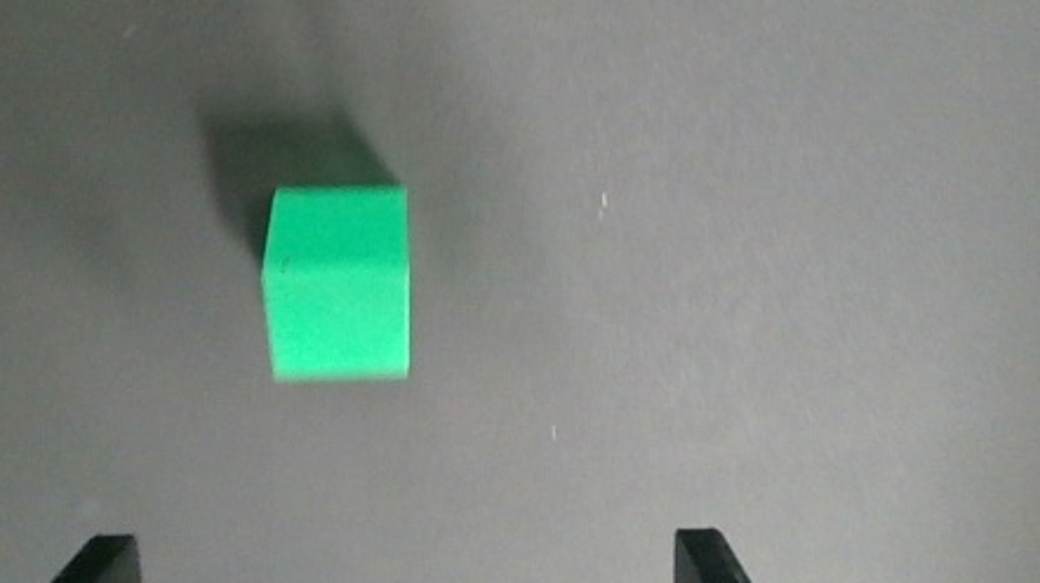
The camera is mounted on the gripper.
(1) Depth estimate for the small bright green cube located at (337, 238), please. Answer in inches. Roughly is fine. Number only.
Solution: 9
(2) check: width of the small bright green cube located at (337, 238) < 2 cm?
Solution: no
